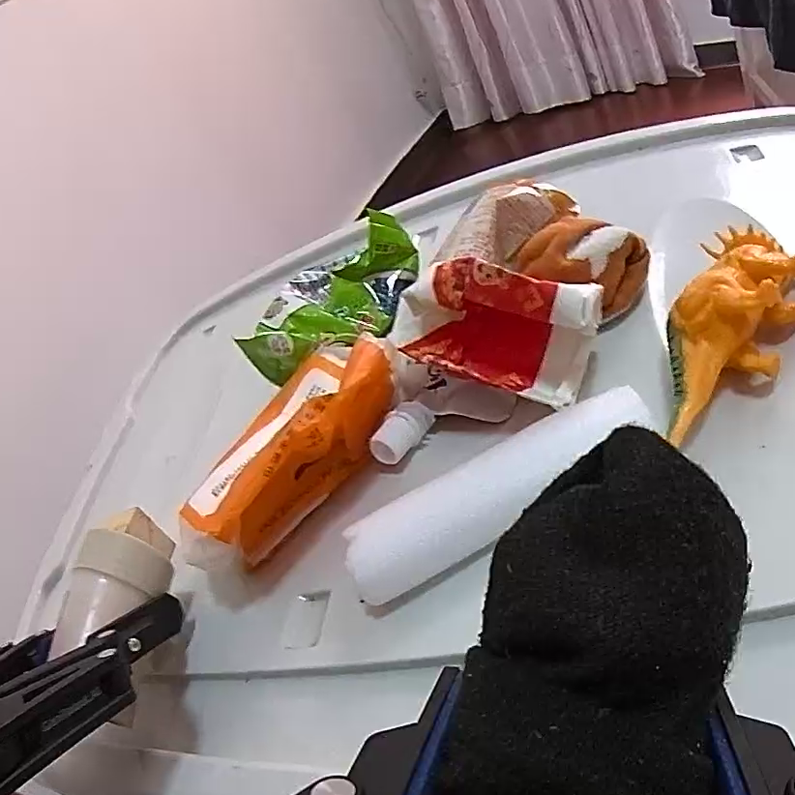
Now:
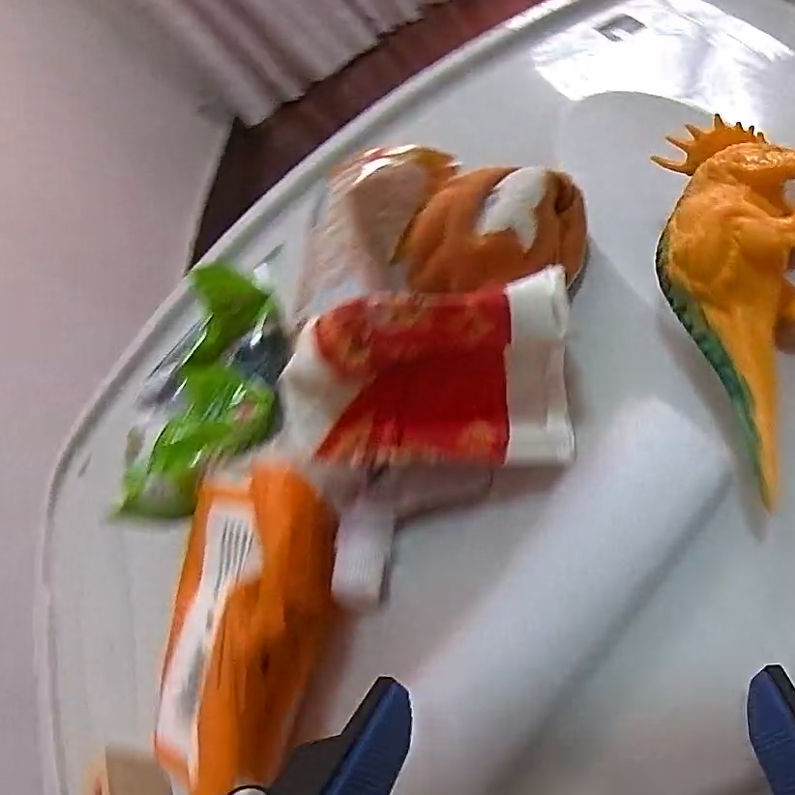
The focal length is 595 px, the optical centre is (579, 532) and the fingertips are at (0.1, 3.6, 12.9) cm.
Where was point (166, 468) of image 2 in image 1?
[292, 332]
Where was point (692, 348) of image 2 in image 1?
[668, 365]
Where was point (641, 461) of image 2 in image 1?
[599, 417]
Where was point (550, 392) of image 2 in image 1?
[572, 372]
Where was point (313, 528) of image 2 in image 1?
[380, 390]
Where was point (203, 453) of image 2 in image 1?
[323, 335]
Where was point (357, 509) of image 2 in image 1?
[412, 403]
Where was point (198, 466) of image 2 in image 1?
[316, 341]
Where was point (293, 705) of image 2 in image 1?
[301, 516]
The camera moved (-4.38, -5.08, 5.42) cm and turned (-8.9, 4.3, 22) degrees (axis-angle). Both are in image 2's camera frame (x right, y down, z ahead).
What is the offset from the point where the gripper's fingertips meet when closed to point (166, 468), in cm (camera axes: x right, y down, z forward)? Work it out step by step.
In image 1: (292, 332)
Lens distortion: noticeable, but triangulation still works here
Corrected for the turn = (292, 332) rotated by (8.9, -4.3, -22) degrees = (139, 361)
Disparity in y = 361 − 468 = -107 px
Pixels from centre = 361 − 532 = -171 px
Depth = (focal length × move down − pixels from centre × move ahead) ÷ disparity = (595 × (-5.08) − (-171) × 5.42) ÷ (-107) = (-3022.6 − (-926.82)) ÷ (-107) = -2095.78 ÷ (-107) = 19.6 cm
Right of the camera ≈ -16.6 cm
Down from the camera ≈ -2.6 cm
From the fingertips = (right, down, depth) − fingertips = (-16.6, -2.6, 19.6) − (0.1, 3.6, 12.9) = (-16.7, -6.2, 6.7) cm
Would the fingertips close on that exact spot? no
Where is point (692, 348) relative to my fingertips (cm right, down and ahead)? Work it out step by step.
In image 1: (668, 365)
Lens distortion: small
Corrected for the turn = (668, 365) rotated by (8.9, -4.3, -22) degrees = (537, 249)
Disparity in x = 537 − 692 = -155 px
Pixels from centre = 537 − 579 = -42 px
Depth = (focal length × move right − pixels from centre × move ahead) ÷ disparity = (595 × (-4.38) − (-42) × 5.42) ÷ (-155) = (-2606.1 − (-227.64)) ÷ (-155) = -2378.46 ÷ (-155) = 15.3 cm
Right of the camera ≈ 3.1 cm
Down from the camera ≈ -5.0 cm
From the fingertips = (right, down, depth) − fingertips = (3.1, -5.0, 15.3) − (0.1, 3.6, 12.9) = (3.0, -8.6, 2.4) cm
Would the fingertips close on that exact spot? no
